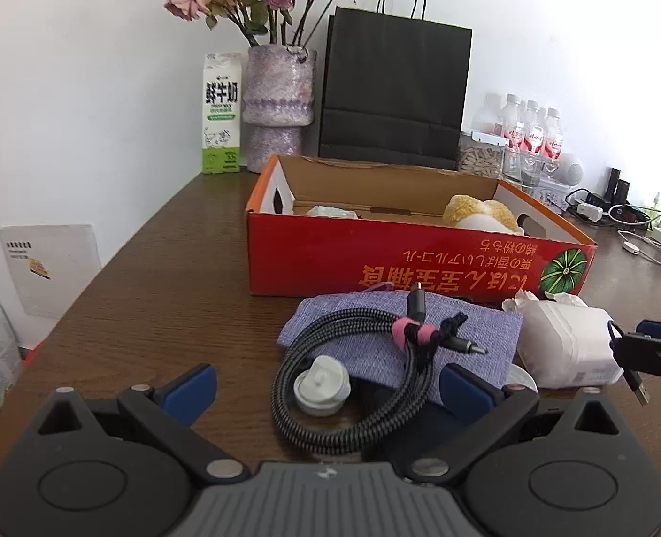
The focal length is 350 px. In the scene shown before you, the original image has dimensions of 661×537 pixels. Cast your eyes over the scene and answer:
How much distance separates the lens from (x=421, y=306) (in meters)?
0.20

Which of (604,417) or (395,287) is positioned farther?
(395,287)

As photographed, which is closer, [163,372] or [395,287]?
[163,372]

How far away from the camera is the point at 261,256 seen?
10.15 inches

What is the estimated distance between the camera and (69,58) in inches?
21.44

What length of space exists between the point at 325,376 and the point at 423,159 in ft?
1.75

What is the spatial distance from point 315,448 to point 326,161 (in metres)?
0.38

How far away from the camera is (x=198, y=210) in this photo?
1.469 feet

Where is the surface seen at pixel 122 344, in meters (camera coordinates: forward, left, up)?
(0.212, 0.147, -0.052)

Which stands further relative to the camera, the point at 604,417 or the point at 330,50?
the point at 330,50

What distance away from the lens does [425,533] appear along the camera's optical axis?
0.04 m

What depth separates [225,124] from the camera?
58.5 cm

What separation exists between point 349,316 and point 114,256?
10.46 inches

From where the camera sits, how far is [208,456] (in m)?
0.06

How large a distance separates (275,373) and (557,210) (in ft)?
2.31

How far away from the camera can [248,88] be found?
555 mm

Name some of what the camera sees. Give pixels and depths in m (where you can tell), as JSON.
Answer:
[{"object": "black-and-grey braided cable", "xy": [331, 441]}, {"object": "pink strap", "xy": [399, 331], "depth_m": 0.182}, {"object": "lilac woven pouch", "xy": [379, 341], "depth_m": 0.196}]

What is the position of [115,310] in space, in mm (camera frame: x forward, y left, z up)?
(243, 173, -33)
